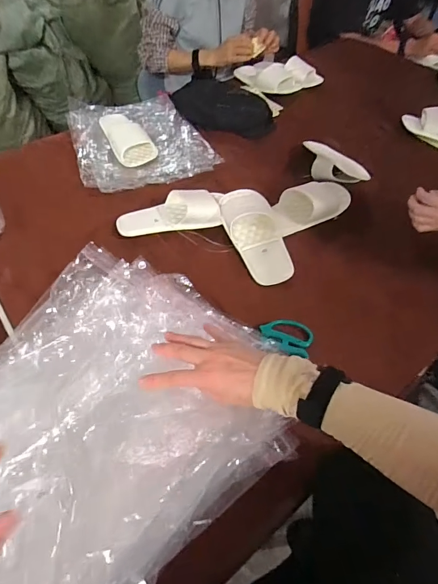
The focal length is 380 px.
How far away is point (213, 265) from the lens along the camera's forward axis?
73.2cm

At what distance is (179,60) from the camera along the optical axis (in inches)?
48.14

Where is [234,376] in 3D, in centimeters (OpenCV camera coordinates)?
(1.7, 9.4, 42.2)

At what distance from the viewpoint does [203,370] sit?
43.1cm

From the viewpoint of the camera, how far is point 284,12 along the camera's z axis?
76.11 inches

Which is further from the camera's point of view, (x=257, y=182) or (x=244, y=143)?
(x=244, y=143)

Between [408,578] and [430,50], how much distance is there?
171.1 centimetres

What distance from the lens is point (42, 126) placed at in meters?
2.01

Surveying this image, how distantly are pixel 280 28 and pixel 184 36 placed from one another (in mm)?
1044

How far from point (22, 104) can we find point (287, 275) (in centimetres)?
187.7

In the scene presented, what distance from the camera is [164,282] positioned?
0.61 metres

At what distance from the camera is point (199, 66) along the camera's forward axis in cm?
118.1

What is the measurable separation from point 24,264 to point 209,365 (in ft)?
1.43

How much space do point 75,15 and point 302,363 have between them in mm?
2183

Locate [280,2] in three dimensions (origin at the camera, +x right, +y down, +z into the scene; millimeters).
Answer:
(309, -1452, 1904)

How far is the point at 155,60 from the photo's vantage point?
1227 mm

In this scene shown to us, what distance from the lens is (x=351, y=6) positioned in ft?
5.52

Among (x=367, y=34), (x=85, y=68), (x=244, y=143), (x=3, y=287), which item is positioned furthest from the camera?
(x=85, y=68)

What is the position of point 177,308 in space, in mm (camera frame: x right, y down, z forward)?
(-62, 25, 570)

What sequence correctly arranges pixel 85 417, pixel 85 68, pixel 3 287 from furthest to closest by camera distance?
pixel 85 68 > pixel 3 287 > pixel 85 417

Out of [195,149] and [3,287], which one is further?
[195,149]

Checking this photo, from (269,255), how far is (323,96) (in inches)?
27.78
